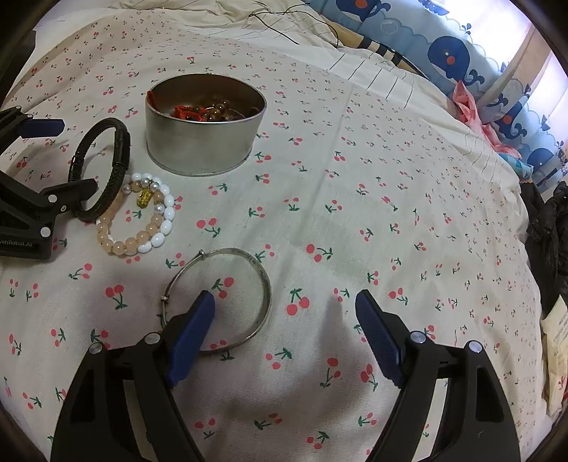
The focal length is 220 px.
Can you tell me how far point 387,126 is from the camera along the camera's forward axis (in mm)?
307

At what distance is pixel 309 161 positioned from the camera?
18.6cm

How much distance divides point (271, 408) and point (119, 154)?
0.177 metres

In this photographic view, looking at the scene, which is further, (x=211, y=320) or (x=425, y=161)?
(x=425, y=161)

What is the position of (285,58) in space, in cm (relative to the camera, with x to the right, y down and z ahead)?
(0.2, -37.3, 34.2)

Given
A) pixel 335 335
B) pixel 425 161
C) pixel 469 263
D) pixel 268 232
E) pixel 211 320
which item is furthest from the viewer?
pixel 425 161

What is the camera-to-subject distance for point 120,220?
119 millimetres

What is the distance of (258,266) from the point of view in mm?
131

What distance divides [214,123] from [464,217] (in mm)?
327

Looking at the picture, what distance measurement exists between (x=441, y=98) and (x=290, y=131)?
0.888 m

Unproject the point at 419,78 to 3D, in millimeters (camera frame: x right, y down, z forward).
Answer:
(569, -677, 605)

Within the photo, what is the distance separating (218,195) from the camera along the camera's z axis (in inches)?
5.90

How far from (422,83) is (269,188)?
0.954m

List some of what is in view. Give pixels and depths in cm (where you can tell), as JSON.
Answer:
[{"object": "round metal tin", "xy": [201, 148], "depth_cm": 13.5}, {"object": "thin silver bangle", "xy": [265, 284]}, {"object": "black braided bracelet", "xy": [119, 167]}, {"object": "whale-print curtain", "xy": [454, 53]}]

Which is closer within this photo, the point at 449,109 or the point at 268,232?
the point at 268,232

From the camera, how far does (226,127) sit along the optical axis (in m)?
0.127

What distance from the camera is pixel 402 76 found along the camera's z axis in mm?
558

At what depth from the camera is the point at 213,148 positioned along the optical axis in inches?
5.47
